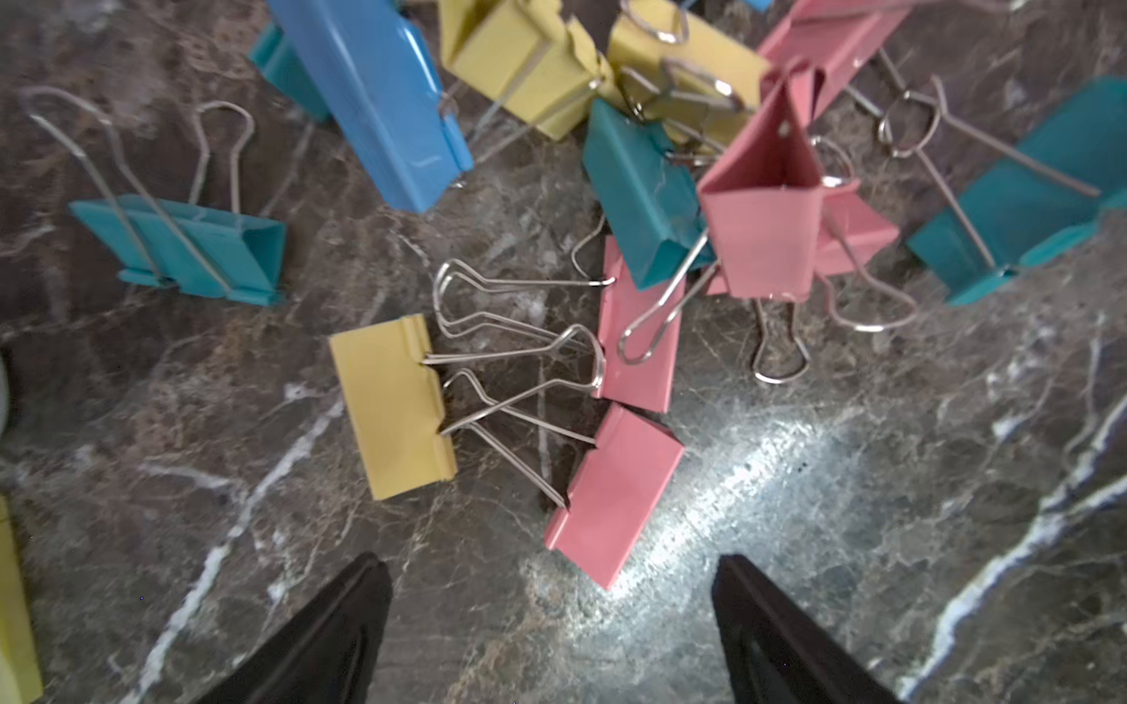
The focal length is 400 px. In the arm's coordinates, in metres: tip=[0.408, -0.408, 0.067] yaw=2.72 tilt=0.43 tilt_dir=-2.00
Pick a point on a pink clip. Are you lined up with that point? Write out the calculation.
Pink clip: pixel (615, 493)
Spot straight below the gripper: (551, 505)
Gap right in the picture ≈ 0.021 m
Gap up in the picture ≈ 0.006 m
Picture right, in the arm's axes = (cos(yaw), sin(yaw)) = (cos(2.72), sin(2.72)) = (-0.912, 0.409)
Picture up, in the arm's axes = (-sin(yaw), cos(yaw)) = (-0.409, -0.912)
Move = gap right × picture right + gap up × picture up = 0.021 × (-0.912, 0.409) + 0.006 × (-0.409, -0.912) = (-0.022, 0.003) m
New position = tip + move = (0.408, -0.408) + (-0.022, 0.003) = (0.386, -0.405) m
Length of the move = √((-0.022)² + 0.003²) = 0.022 m
Lined up (within 0.02 m)? 0.022 ≥ 0.02, so no
